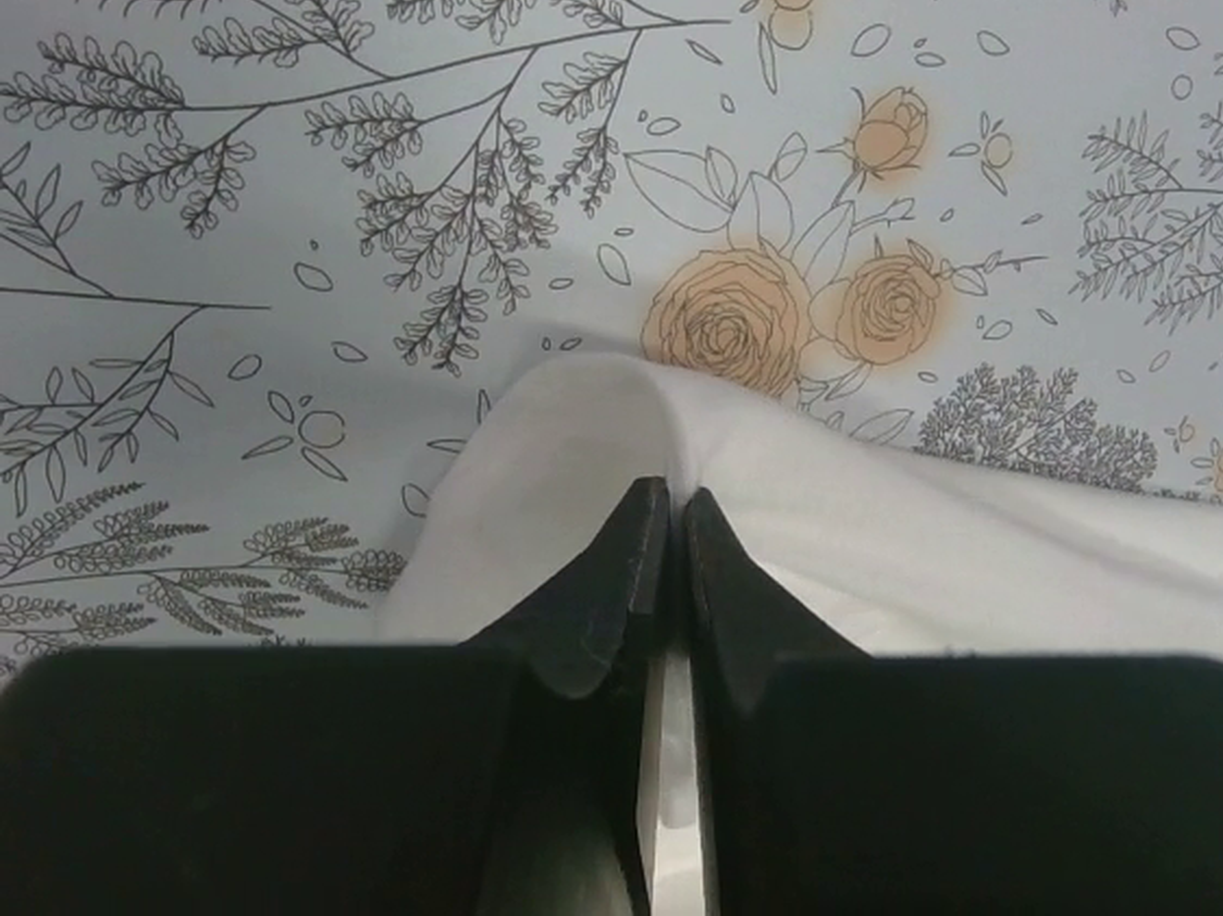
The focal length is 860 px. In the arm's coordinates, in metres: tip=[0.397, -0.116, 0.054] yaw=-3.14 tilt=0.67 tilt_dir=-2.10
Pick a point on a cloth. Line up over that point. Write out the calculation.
Cloth: pixel (921, 555)
Where the gripper would land: (635, 465)
Error right in the image: about 0.077 m
Error up in the image: about -0.038 m
Image right, in the arm's axes = (cos(yaw), sin(yaw)) = (cos(-3.14), sin(-3.14)) = (-1.000, -0.002)
Image up, in the arm's axes = (-sin(yaw), cos(yaw)) = (0.002, -1.000)
Move = error right * image right + error up * image up = 0.077 * (-1.000, -0.002) + (-0.038) * (0.002, -1.000) = (-0.077, 0.038) m
New position = tip + move = (0.397, -0.116) + (-0.077, 0.038) = (0.320, -0.078) m
Length of the move = sqrt((-0.077)^2 + 0.038^2) = 0.086 m
Lined up to begin with (within 0.02 m)? 0.086 >= 0.02, so no
